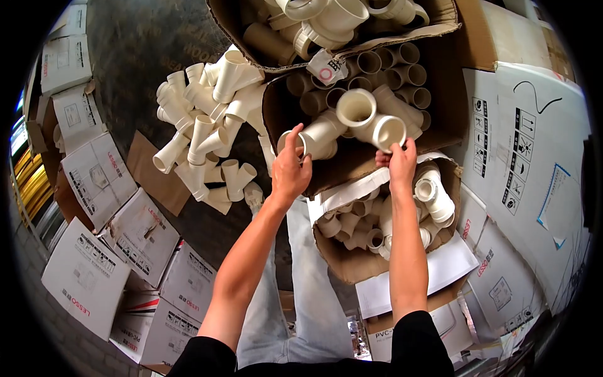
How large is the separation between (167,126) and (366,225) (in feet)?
3.445

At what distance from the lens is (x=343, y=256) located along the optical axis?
79.9cm

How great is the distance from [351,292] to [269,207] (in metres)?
0.576

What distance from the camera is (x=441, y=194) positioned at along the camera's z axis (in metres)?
0.437

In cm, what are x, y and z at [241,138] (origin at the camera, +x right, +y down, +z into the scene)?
(-26.9, -20.4, 80.5)

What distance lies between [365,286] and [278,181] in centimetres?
57.1

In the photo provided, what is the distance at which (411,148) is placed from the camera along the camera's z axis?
14.48 inches

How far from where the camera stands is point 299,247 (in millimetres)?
609

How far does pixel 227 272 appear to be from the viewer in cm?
30.3

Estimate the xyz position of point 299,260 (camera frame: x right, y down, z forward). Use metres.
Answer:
(-0.010, 0.237, 0.570)

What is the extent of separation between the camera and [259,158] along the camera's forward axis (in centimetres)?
88.3

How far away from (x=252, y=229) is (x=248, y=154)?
590mm

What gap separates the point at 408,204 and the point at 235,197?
0.776 m

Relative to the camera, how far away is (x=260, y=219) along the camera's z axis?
0.368m

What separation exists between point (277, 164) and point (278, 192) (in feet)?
0.194

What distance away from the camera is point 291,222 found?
2.435 feet

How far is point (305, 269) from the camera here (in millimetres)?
530

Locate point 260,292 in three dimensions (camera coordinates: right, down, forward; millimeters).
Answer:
(-124, 320, 497)
